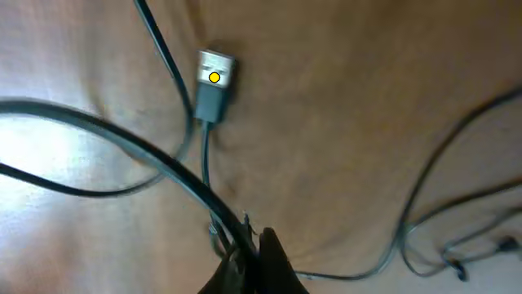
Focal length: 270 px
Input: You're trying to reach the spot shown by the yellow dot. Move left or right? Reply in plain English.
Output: Relative to the end effector, the spot shown by the yellow dot falls on the left.
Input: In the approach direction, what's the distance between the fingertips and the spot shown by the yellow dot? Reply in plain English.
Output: Along where the gripper points, the separation between its tips and the spot shown by the yellow dot is 1.7 in.
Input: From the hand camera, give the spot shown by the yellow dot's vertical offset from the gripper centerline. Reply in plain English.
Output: The up/down move of the end effector in its own frame that lines it up with the spot shown by the yellow dot is 1.9 in up.
